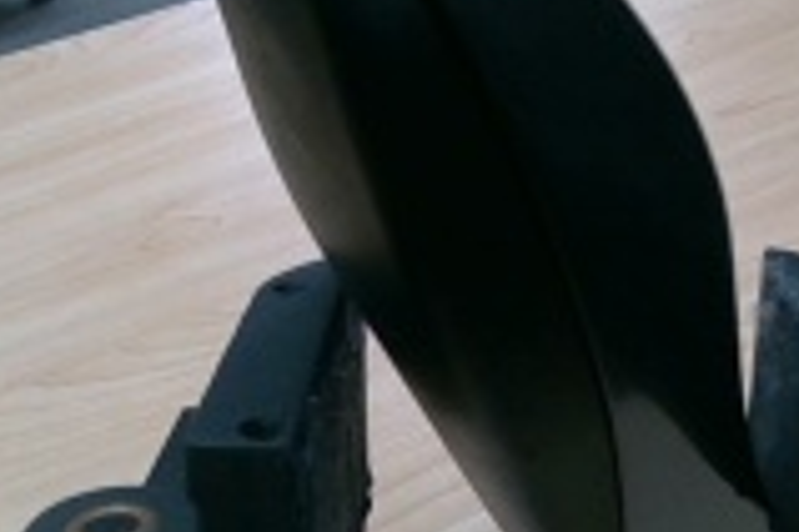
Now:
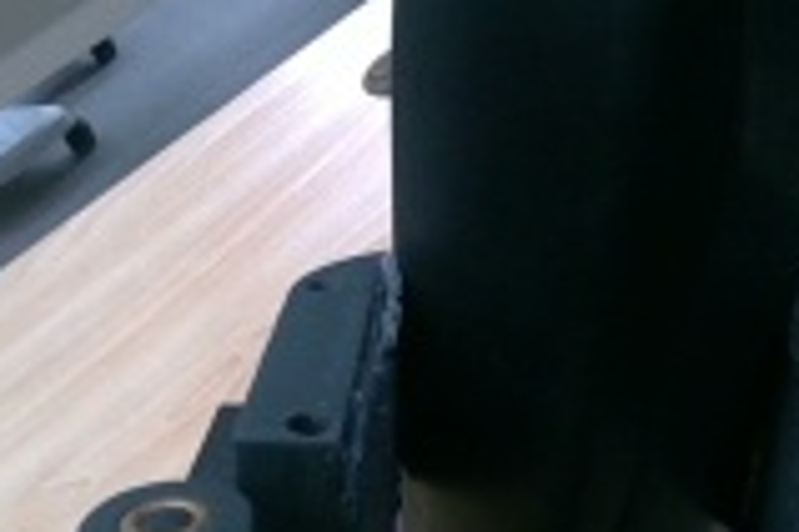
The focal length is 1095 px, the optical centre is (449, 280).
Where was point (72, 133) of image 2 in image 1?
out of view
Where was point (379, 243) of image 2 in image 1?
hidden
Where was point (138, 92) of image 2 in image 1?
out of view
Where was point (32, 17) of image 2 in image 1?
out of view
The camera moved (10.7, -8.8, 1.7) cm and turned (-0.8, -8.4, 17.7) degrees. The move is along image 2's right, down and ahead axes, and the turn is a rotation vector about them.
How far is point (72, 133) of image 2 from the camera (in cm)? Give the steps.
In image 1: out of view, so can't triangulate
Depth ≈ 197.1 cm
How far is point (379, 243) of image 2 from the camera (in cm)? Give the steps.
In image 1: hidden, so can't triangulate
Depth ≈ 45.0 cm
